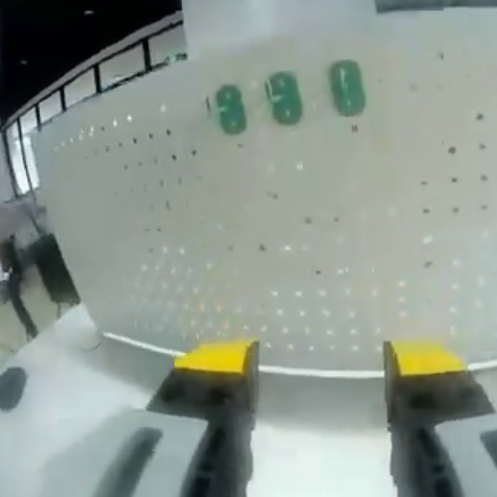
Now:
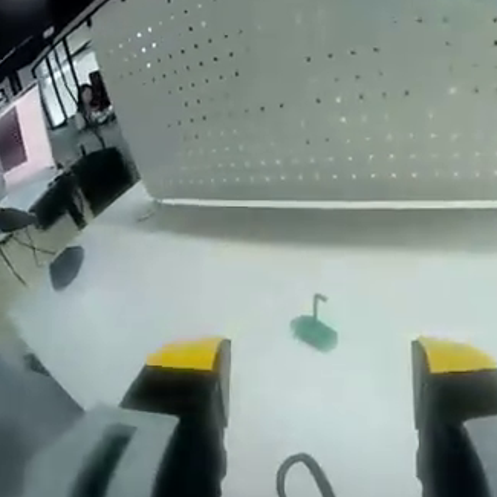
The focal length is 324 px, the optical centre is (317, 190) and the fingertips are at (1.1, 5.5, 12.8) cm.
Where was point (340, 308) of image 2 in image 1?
out of view
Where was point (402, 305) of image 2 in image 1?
[369, 495]
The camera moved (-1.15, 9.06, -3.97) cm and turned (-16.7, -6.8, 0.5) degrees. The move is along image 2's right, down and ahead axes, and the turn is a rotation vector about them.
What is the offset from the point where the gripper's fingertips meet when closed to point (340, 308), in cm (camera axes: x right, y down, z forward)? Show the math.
Same point in image 1: out of view, so can't triangulate
Depth by eye ~ 29.8 cm
Right of the camera ~ 2.2 cm
Down from the camera ~ 11.4 cm
Offset = (right, down, depth) - fingertips = (2.2, 11.4, 29.8) - (1.1, 5.5, 12.8) = (1.1, 5.9, 17.0) cm
Is that point where the fingertips would close? no
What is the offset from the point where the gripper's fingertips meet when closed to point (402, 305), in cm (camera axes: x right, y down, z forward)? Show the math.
Same point in image 1: (369, 495)
Lens distortion: too large to triangulate
Depth by eye ~ 28.3 cm
Right of the camera ~ 8.0 cm
Down from the camera ~ 10.8 cm
Offset = (right, down, depth) - fingertips = (8.0, 10.8, 28.3) - (1.1, 5.5, 12.8) = (6.9, 5.3, 15.5) cm
Is that point where the fingertips would close? no
